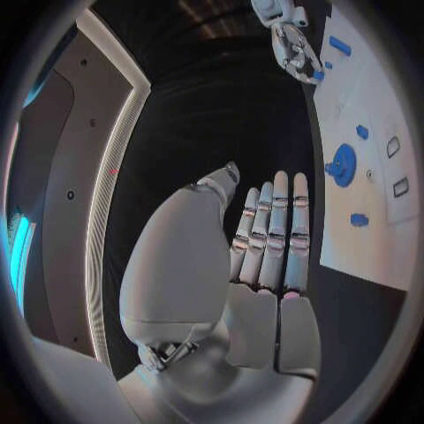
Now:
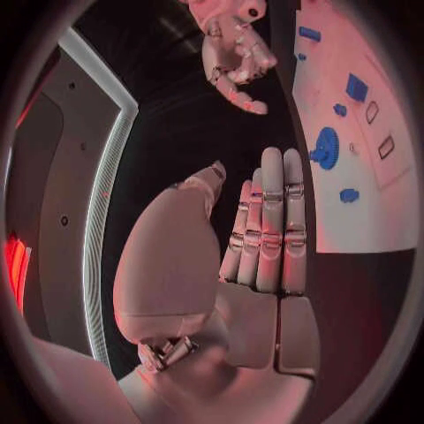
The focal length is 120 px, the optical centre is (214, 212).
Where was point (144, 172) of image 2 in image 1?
[154, 154]
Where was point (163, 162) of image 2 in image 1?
[174, 146]
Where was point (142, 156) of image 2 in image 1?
[153, 138]
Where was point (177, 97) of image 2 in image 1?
[193, 81]
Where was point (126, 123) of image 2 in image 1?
[138, 102]
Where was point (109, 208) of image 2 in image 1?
[116, 186]
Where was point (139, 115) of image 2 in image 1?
[151, 95]
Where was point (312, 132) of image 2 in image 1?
[330, 144]
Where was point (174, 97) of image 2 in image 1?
[189, 81]
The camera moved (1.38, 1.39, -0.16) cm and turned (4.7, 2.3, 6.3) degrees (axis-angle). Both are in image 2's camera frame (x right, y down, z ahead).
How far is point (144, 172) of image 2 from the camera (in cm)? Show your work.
In image 1: (154, 154)
Lens distortion: too large to triangulate
Depth ≈ 76.2 cm
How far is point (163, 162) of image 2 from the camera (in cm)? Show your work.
In image 1: (174, 146)
Lens distortion: too large to triangulate
Depth ≈ 72.2 cm
